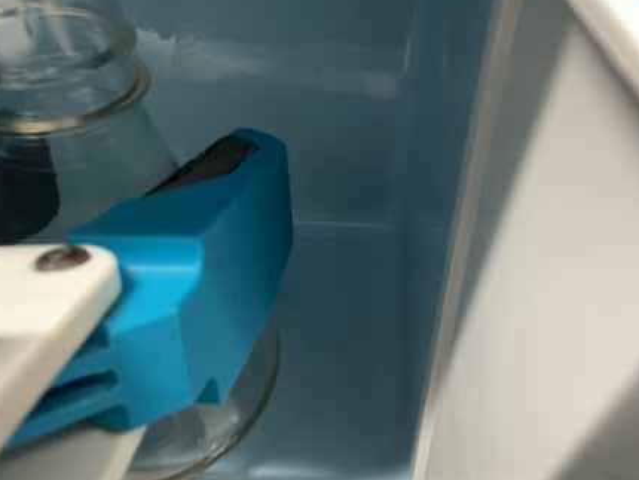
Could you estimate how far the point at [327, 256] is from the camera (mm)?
roughly 251 millimetres
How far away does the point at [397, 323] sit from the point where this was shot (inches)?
roughly 8.9 inches
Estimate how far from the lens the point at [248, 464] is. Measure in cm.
roughly 19.2 centimetres
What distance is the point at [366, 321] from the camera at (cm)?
roughly 22.8 centimetres
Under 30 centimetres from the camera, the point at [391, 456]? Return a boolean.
true
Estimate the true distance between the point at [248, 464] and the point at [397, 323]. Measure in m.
roughly 0.069 metres
